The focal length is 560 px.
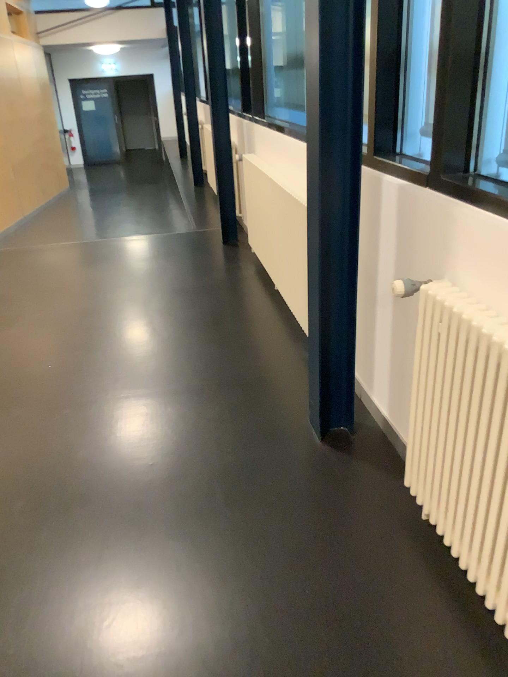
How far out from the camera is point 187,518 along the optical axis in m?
2.01

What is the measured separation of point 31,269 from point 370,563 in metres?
3.98

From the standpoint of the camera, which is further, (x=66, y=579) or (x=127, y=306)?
(x=127, y=306)

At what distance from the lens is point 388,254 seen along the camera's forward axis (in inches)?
84.2

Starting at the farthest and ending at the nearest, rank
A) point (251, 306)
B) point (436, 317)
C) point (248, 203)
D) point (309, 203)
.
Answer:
point (248, 203), point (251, 306), point (309, 203), point (436, 317)

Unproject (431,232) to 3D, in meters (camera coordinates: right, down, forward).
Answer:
(0.56, -0.31, 1.77)

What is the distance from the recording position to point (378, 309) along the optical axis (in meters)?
2.30

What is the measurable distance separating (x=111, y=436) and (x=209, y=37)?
3.65m

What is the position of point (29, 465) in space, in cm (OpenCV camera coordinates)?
(-93, 56, 232)

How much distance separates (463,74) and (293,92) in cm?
297

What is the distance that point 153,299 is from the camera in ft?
13.1

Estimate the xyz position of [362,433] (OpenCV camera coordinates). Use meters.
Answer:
(0.47, 0.44, 2.39)

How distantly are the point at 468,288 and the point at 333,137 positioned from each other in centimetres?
74

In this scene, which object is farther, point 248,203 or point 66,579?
point 248,203

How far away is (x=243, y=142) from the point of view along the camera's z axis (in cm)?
468

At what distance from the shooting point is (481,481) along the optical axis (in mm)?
1456

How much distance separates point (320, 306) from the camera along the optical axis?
2.20 meters

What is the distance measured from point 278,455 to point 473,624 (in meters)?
0.96

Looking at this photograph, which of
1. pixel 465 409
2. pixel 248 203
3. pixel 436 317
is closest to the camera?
pixel 465 409

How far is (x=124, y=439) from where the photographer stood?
246 centimetres

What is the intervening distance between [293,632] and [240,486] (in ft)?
2.13

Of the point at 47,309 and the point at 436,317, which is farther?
the point at 47,309

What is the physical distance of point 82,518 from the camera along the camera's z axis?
2.03 meters
